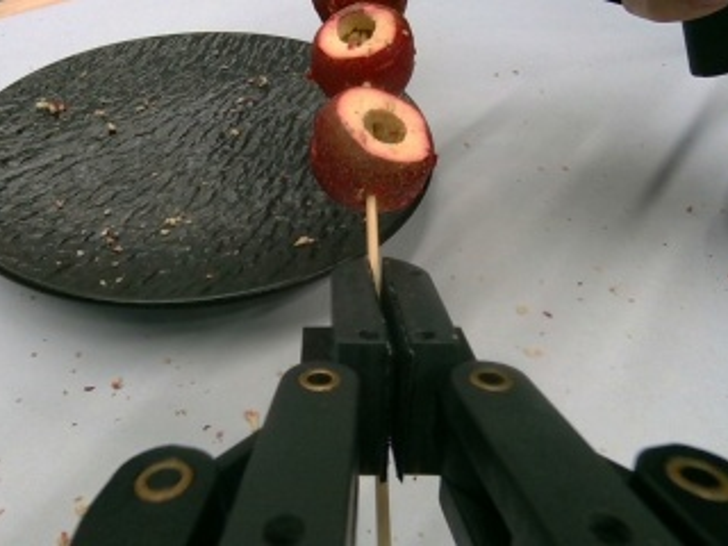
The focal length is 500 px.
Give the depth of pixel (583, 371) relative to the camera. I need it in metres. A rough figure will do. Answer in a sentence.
I'd estimate 0.18 m.
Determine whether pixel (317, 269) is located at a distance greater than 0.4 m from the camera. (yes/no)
no
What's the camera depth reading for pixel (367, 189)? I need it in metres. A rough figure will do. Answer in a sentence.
I'd estimate 0.10 m.
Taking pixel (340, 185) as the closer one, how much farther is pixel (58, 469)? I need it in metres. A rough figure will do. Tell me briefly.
0.03 m, approximately.
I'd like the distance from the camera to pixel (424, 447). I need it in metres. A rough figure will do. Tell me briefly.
0.08 m.
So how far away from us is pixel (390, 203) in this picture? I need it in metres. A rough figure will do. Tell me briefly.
Looks like 0.10 m.
